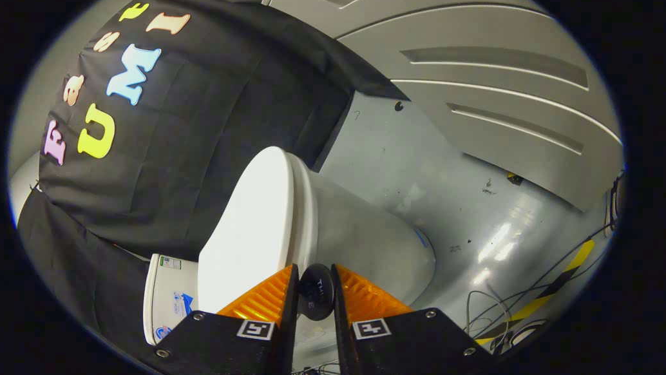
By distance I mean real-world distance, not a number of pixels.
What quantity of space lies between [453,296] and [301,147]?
3.413ft

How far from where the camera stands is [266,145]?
3.346 feet

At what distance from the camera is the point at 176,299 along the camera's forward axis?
0.314 meters

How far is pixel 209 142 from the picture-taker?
0.866 metres

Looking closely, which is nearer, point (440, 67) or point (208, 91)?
point (440, 67)

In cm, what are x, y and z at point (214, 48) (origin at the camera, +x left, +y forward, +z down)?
(55.7, 64.4, -75.8)

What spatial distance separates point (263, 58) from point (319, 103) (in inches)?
16.31

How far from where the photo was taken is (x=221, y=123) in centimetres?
85.6

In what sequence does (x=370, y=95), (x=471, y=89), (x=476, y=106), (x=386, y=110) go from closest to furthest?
(x=471, y=89) → (x=476, y=106) → (x=386, y=110) → (x=370, y=95)

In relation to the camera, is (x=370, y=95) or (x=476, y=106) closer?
(x=476, y=106)

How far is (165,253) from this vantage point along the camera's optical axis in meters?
0.835

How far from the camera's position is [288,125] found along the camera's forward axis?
102.2 cm

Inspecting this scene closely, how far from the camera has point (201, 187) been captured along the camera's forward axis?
0.927m

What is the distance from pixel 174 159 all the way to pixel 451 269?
1.182 metres

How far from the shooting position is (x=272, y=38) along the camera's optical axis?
727 mm

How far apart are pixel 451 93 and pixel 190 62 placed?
1.071 meters

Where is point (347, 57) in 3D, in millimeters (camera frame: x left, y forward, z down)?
(-71, 697, -612)

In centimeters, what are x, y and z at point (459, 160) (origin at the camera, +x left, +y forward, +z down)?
(-31.6, 44.2, -7.0)

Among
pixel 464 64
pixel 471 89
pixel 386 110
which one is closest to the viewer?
pixel 464 64

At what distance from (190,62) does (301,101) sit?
0.643 metres

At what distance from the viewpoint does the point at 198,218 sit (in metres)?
0.961

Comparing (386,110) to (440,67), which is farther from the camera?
(386,110)

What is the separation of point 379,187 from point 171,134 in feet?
3.182
